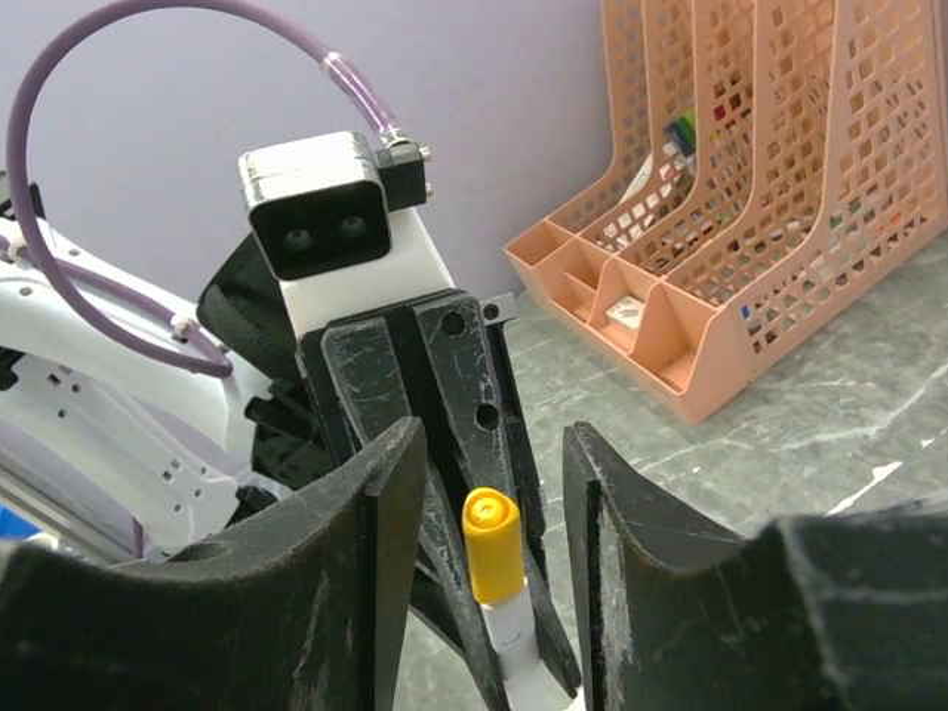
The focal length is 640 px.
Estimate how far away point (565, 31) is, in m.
0.757
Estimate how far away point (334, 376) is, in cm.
20.7
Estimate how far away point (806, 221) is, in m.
0.639
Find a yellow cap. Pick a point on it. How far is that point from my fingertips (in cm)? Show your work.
Where the fingertips would meet: at (494, 433), depth ≈ 14.9 cm
Yellow cap: at (492, 517), depth ≈ 13.6 cm
Forward = object depth - fingertip depth = 13.6 - 14.9 = -1.3 cm
Right of the fingertips ≈ 0.0 cm
Down from the fingertips ≈ 1.6 cm
Straight-line distance = sqrt(forward^2 + right^2 + down^2) = sqrt((-1.3)^2 + 0.0^2 + 1.6^2) = 2.1 cm
